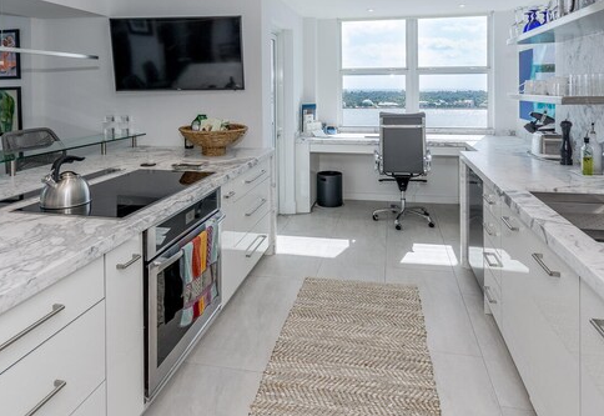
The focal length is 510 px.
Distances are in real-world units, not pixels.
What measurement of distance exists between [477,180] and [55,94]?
3.70 meters

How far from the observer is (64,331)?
145 centimetres

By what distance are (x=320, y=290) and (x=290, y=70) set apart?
2.83m

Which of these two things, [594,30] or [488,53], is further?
[488,53]

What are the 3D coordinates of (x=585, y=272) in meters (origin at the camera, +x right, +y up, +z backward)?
(0.76, -0.17, -1.37)

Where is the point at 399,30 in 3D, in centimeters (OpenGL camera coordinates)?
(121, 219, -622)

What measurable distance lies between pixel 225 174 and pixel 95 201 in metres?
0.92

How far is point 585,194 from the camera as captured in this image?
93.3 inches

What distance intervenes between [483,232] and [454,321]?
1.84ft

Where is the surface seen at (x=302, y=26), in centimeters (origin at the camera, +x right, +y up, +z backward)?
(1, 219, -607)

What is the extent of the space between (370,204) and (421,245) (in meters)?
1.78

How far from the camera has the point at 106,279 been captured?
5.51 ft

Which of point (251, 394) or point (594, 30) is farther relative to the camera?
point (594, 30)

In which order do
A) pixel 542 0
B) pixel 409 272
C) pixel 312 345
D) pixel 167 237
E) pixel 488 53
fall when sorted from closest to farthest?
pixel 167 237 < pixel 312 345 < pixel 409 272 < pixel 542 0 < pixel 488 53

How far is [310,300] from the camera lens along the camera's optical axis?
10.9 ft

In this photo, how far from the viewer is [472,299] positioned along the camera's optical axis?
11.0 feet

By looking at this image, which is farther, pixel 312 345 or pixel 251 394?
pixel 312 345

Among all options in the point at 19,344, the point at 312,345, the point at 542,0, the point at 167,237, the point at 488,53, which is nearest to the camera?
the point at 19,344

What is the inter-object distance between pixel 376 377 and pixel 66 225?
5.03 ft

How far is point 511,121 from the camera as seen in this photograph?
5985 mm

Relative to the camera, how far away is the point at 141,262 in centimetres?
194

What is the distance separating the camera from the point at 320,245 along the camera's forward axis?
15.0 ft

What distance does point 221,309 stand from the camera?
2967mm
